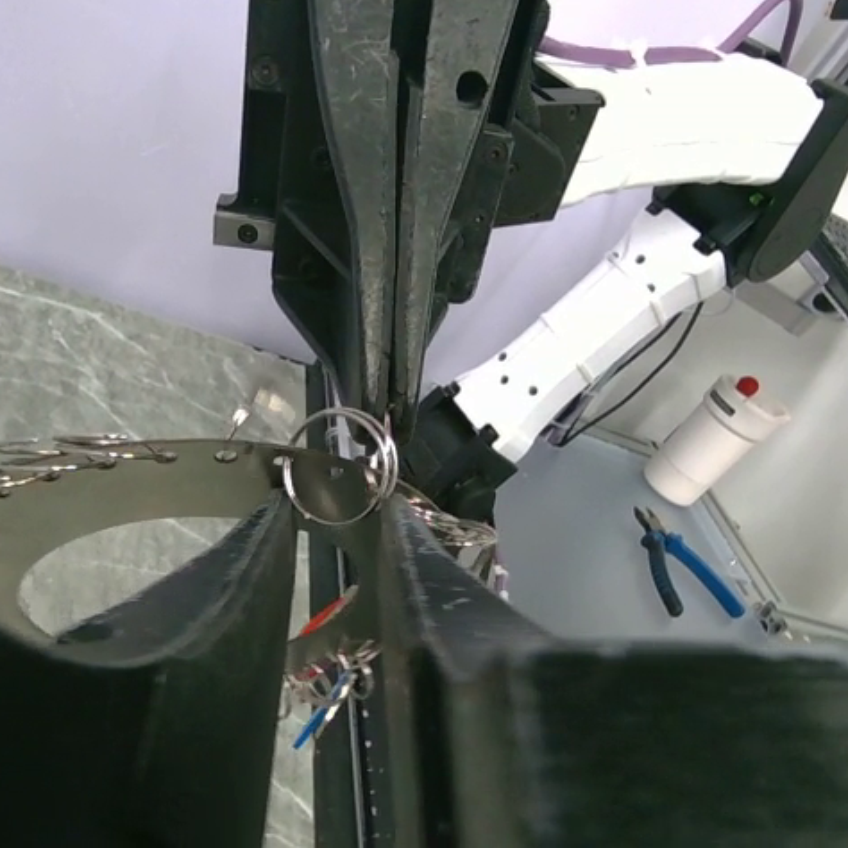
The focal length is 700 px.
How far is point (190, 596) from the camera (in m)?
0.088
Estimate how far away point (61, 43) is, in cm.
59.2
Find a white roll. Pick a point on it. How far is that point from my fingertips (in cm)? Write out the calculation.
Where the fingertips would meet: pixel (336, 506), depth: about 14.9 cm
White roll: pixel (734, 417), depth: about 81.2 cm
Forward = object depth - fingertip depth = 81.2 - 14.9 = 66.3 cm
Right of the fingertips: about 43.7 cm
Down from the fingertips: about -2.4 cm
Straight-line distance = sqrt(forward^2 + right^2 + down^2) = sqrt(66.3^2 + 43.7^2 + (-2.4)^2) = 79.4 cm
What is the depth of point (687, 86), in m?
0.342
